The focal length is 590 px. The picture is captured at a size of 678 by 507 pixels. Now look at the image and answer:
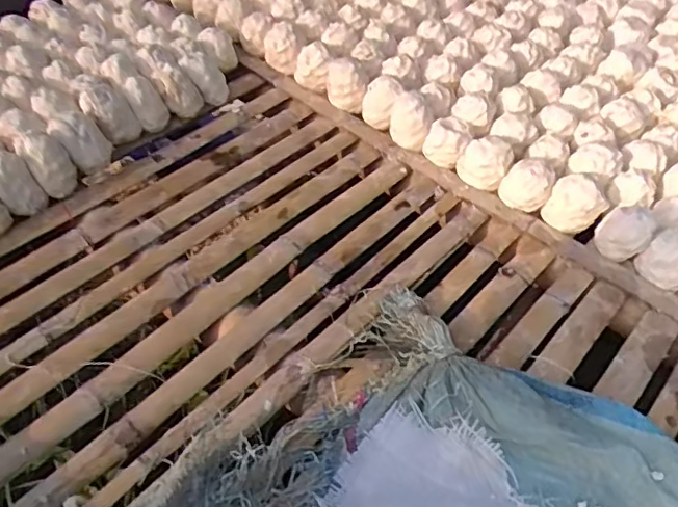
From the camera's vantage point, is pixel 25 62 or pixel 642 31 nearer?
pixel 25 62

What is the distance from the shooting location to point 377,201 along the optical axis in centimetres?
99.9

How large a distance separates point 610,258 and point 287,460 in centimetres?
59.5

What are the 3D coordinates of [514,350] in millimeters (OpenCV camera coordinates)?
(247, 137, 836)

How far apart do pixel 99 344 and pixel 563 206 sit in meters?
0.712

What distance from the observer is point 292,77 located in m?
1.140

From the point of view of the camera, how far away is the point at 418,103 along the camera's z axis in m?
1.036

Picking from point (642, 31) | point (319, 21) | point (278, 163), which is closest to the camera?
point (278, 163)

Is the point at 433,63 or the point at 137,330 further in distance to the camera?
the point at 433,63

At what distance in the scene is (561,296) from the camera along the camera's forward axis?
903 millimetres

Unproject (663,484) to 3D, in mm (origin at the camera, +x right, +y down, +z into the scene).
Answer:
(379, 270, 691)

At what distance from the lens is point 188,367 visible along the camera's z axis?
2.484ft

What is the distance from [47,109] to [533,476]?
84.9cm

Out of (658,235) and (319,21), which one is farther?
(319,21)

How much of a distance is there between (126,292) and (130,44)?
470 millimetres

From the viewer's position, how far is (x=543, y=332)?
85.3 cm

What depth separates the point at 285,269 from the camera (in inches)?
34.88

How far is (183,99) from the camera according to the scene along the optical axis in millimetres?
1013

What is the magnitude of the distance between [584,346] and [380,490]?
1.222 feet

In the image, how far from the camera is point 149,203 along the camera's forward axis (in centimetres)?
92.0

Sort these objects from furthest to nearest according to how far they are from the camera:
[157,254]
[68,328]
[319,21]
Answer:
[319,21], [157,254], [68,328]

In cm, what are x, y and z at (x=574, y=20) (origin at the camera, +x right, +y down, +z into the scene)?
(51.2, -50.8, 129.1)

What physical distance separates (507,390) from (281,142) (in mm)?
569
